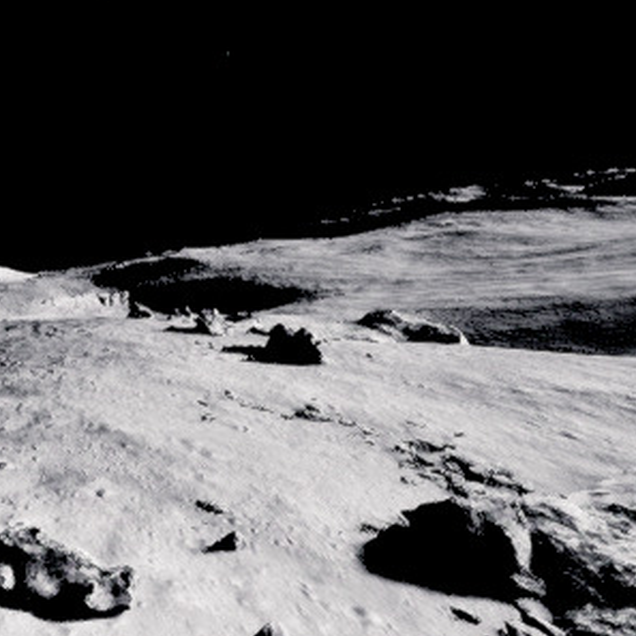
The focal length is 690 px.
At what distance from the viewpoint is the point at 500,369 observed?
5974cm

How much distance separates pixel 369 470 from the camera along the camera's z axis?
3027 cm

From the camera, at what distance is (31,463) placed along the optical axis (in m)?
23.3

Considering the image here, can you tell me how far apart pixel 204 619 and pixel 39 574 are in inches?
140

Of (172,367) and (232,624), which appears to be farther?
(172,367)

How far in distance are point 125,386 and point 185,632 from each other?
25.2 m

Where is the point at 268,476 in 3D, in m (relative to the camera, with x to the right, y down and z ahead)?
(-2.05, 5.80, 26.14)

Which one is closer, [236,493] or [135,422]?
[236,493]

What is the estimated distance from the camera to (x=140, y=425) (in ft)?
99.4

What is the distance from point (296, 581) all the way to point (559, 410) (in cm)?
3221

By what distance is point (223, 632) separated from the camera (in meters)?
14.6

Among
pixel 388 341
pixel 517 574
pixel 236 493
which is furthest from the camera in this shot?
pixel 388 341

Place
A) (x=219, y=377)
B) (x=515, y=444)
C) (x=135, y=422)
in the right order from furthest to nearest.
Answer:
1. (x=219, y=377)
2. (x=515, y=444)
3. (x=135, y=422)

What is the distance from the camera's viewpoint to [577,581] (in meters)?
21.6

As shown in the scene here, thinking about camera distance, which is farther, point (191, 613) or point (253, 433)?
point (253, 433)

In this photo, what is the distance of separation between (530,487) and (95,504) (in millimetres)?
19413

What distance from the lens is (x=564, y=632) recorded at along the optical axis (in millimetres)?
19488

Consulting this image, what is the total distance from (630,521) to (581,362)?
4004cm

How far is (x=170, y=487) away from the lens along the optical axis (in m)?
22.8

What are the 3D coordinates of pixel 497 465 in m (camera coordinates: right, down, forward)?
(7.45, 6.39, 33.49)

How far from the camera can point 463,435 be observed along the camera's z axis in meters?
38.5

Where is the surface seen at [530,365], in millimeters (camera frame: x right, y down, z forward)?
(16786, 3678, 62875)

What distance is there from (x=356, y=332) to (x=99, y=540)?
61.5 metres
